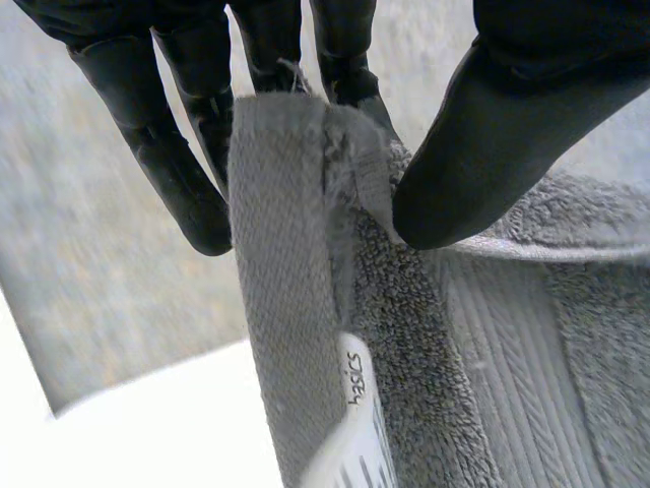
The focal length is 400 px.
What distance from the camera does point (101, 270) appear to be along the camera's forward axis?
61.4 cm

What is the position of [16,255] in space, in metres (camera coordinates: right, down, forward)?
(-0.453, 0.012, 0.579)

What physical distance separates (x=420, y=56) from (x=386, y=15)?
96 millimetres

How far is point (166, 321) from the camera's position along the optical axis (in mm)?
647

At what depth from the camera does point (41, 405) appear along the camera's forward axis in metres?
0.57

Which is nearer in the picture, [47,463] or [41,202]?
[47,463]

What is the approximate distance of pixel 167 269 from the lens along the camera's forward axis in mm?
642

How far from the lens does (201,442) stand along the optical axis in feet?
1.37

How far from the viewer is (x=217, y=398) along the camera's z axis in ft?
1.65

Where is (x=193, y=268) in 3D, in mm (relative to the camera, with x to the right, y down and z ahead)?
(-217, 35, 653)

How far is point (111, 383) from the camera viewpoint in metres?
0.63

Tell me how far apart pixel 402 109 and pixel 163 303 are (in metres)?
0.54

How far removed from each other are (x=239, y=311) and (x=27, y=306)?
31.1 cm

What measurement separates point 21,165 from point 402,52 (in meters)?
0.65

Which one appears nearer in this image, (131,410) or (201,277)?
(131,410)

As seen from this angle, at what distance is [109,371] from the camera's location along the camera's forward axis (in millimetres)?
627

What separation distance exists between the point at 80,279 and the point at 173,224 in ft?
0.52

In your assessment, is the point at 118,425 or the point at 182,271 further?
the point at 182,271

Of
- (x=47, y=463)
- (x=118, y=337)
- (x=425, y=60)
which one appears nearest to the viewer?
(x=47, y=463)

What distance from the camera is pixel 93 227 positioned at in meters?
0.61

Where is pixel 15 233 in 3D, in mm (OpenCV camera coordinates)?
(-453, -21, 576)

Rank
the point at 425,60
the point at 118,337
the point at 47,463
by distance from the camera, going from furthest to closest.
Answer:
the point at 425,60
the point at 118,337
the point at 47,463

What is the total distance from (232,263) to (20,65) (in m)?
0.41
